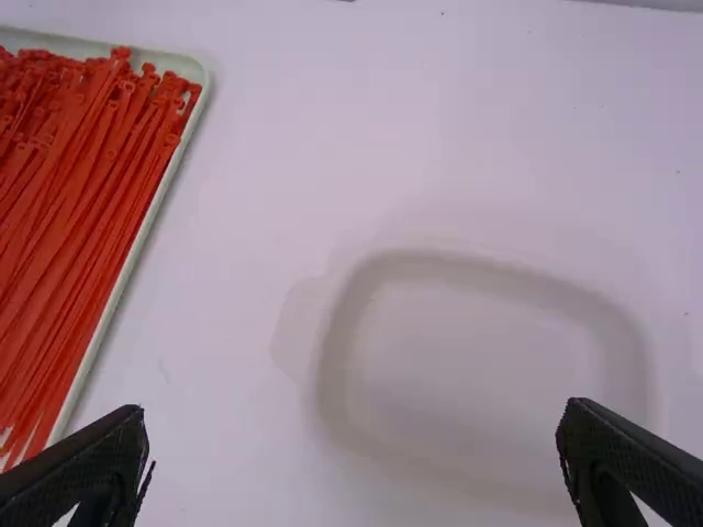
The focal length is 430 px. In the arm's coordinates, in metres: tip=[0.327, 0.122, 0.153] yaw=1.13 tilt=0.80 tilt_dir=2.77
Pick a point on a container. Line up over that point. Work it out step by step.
Container: pixel (472, 374)
Where the gripper would land: (380, 424)
Gap right in the image: about 0.059 m
Gap up in the image: about 0.029 m
Image right, in the arm's axes = (cos(yaw), sin(yaw)) = (cos(1.13), sin(1.13)) = (0.427, 0.904)
Image up, in the arm's axes = (-sin(yaw), cos(yaw)) = (-0.904, 0.427)
Move = gap right * image right + gap up * image up = 0.059 * (0.427, 0.904) + 0.029 * (-0.904, 0.427) = (-0.001, 0.066) m
New position = tip + move = (0.327, 0.122) + (-0.001, 0.066) = (0.326, 0.188) m
Distance to move = sqrt((-0.001)^2 + 0.066^2) = 0.066 m
Lined up already (within 0.02 m)? 0.066 >= 0.02, so no
